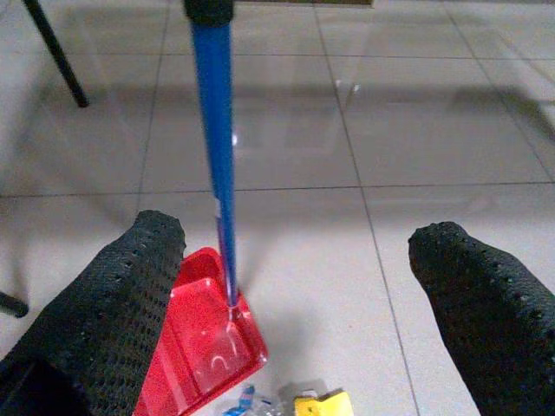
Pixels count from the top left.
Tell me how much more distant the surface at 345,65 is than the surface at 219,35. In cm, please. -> 91.5 centimeters
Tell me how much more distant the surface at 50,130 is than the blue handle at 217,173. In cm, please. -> 68.1 centimeters
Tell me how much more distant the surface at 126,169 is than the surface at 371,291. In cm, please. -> 13.8 centimeters
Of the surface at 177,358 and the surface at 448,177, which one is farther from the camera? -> the surface at 448,177
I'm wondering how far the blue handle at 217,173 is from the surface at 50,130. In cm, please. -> 90.2 centimeters
